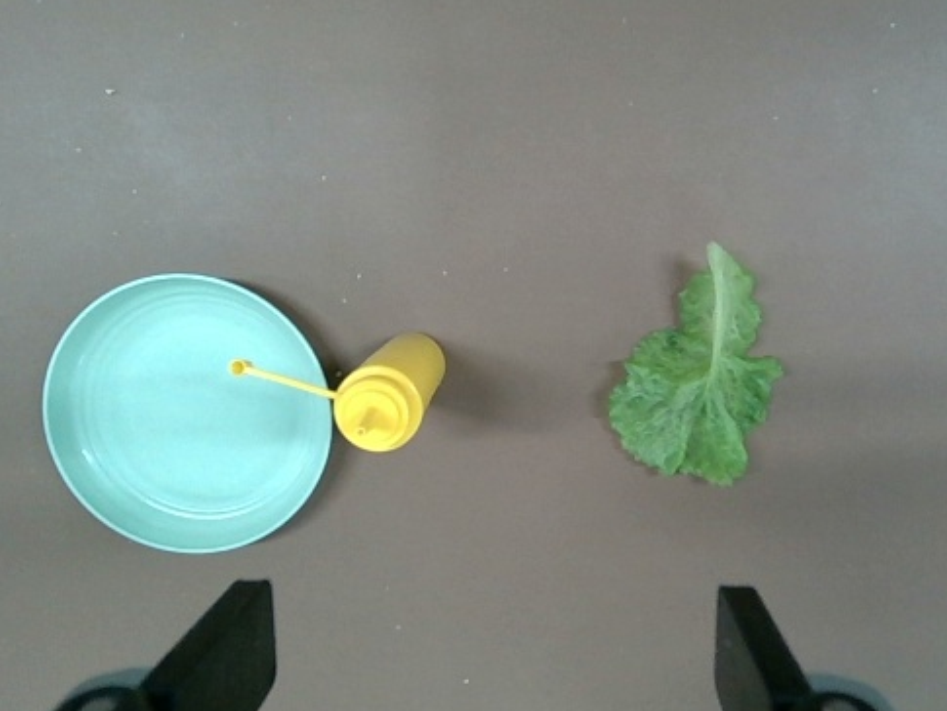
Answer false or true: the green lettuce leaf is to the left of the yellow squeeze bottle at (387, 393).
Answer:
False
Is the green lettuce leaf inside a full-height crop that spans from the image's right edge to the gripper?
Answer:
Yes
